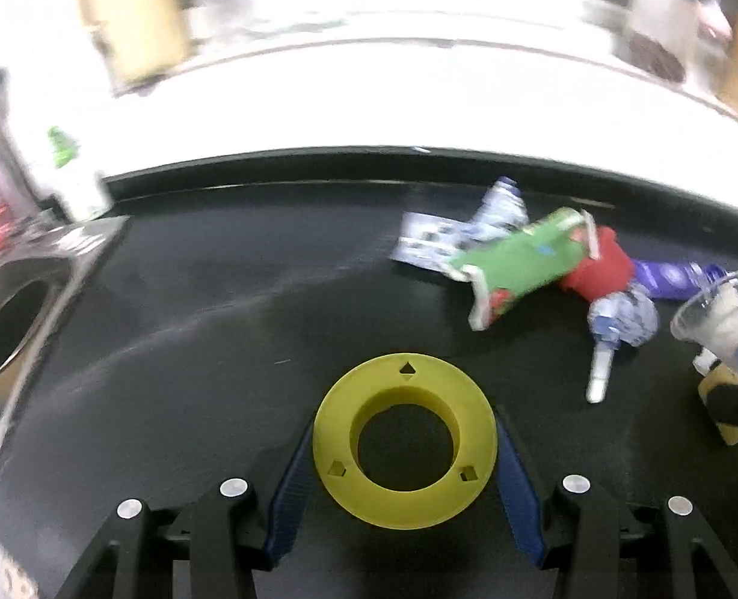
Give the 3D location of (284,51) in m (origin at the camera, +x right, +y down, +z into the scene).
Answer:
(-0.094, -0.264, 0.320)

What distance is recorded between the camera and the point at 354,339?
27.4 cm

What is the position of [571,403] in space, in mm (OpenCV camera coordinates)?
(140, 71, 221)

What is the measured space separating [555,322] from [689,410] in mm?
141

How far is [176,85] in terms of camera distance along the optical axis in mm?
352

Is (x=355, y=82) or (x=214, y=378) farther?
(x=355, y=82)

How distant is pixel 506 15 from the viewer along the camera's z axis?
313mm

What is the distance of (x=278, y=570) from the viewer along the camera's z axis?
0.170m

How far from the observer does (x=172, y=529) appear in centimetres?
6.3

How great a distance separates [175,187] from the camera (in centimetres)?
46.0

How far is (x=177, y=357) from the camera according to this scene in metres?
0.278

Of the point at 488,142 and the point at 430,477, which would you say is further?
the point at 488,142

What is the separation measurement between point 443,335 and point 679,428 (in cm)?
20.6

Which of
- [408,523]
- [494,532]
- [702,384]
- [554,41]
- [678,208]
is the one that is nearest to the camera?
[408,523]

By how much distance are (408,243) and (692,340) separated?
0.286 m

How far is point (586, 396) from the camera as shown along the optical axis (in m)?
0.223

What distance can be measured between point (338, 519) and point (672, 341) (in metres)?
0.305

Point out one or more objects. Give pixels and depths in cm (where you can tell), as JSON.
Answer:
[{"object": "green carton", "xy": [519, 264], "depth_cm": 24.6}, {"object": "yellow plastic ring", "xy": [405, 444]}, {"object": "black countertop", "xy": [218, 306], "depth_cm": 31.0}]
